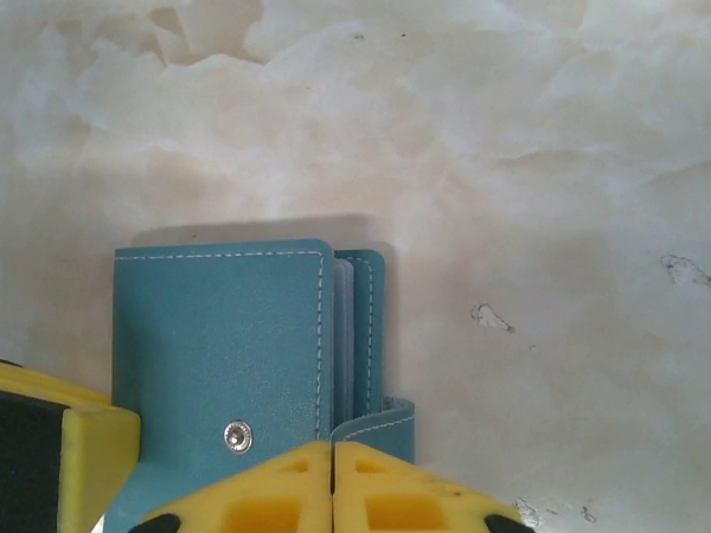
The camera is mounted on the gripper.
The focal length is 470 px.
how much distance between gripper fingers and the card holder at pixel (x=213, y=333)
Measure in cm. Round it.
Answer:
About 5 centimeters
